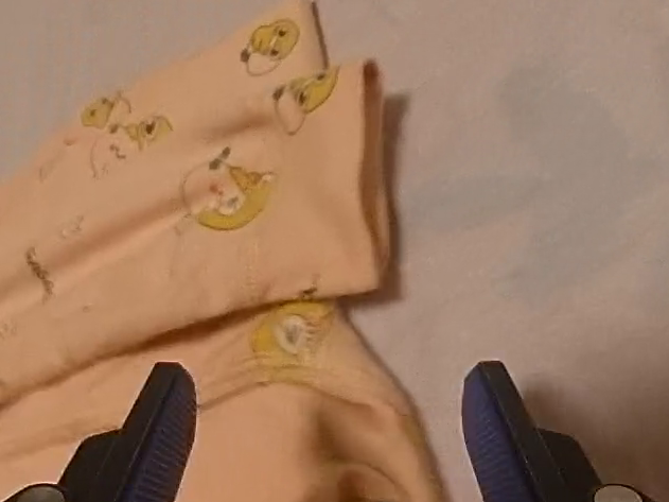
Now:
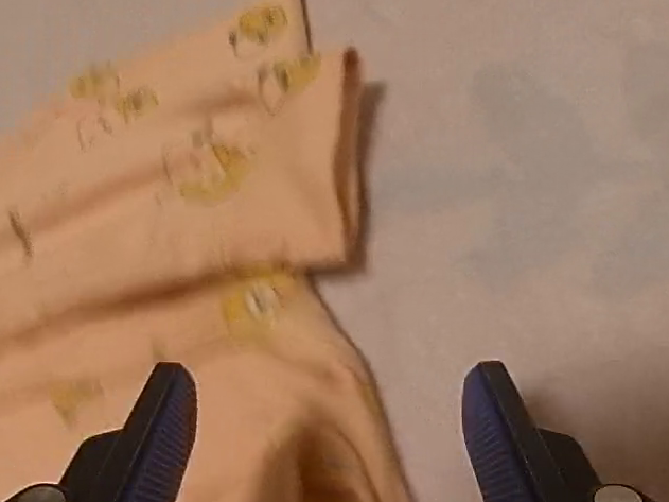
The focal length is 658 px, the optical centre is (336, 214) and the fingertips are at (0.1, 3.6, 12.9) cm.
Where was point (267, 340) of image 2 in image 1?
[299, 372]
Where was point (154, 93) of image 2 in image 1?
[167, 118]
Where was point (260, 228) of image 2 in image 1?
[287, 257]
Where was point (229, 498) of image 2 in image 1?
out of view
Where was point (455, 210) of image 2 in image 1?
[490, 225]
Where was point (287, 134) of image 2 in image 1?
[309, 153]
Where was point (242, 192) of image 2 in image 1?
[264, 217]
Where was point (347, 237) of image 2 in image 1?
[378, 260]
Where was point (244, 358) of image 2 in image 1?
[275, 391]
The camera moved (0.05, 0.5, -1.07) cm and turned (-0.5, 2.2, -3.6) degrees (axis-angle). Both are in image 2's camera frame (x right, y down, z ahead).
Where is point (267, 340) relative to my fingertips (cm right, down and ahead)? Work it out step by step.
Match in image 1: (299, 372)
Lens distortion: too large to triangulate
Depth ≈ 18.7 cm
Right of the camera = (x − centre x) × depth ÷ focal length = (267 − 336) × 18.7 ÷ 658 = -2.0 cm
Down from the camera = (y − centre y) × depth ÷ focal length = (340 − 214) × 18.7 ÷ 658 = 3.6 cm
From the fingertips = (right, down, depth) − fingertips = (-2.0, 3.6, 18.7) − (0.1, 3.6, 12.9) = (-2.1, 0.0, 5.8) cm
Between the fingers? no
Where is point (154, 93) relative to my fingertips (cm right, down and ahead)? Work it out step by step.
Match in image 1: (167, 118)
Lens distortion: small
With the camera's turn undone = (167, 118) rotated by (0.5, -2.2, 3.6) degrees = (146, 100)
Parallax in x = 146 − 154 = -8 px, too small to triangulate
Depth ≈ 27.2 cm
Right of the camera ≈ -7.8 cm
Down from the camera ≈ -5.2 cm
From the fingertips = (right, down, depth) − fingertips = (-7.8, -5.2, 27.2) − (0.1, 3.6, 12.9) = (-7.9, -8.8, 14.3) cm
Between the fingers? no
